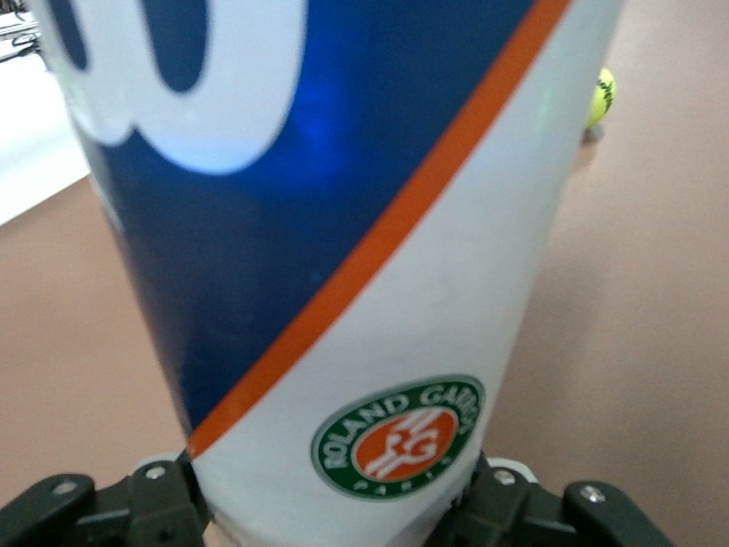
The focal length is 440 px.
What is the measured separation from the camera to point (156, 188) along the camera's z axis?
47 millimetres

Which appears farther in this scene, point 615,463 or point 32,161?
point 32,161

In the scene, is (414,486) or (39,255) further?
(39,255)

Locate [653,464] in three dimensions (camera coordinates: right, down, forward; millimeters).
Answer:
(160, 104, 246)

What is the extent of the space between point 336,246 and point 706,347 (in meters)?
0.344

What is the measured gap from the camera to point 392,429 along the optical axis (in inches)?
2.52

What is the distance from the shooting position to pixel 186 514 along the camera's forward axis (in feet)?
0.292

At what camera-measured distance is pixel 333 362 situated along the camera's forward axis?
0.056 m

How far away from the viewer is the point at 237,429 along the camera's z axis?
0.067m

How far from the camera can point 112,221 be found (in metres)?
0.055

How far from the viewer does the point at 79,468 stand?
0.252 metres

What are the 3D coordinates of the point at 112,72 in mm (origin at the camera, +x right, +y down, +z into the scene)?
(-24, -20, 41)

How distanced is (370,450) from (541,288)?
0.302 m

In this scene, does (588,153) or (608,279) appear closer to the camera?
(608,279)

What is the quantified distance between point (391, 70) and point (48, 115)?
0.692m

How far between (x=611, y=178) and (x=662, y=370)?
22.0 centimetres

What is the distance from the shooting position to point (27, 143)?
1.693 feet
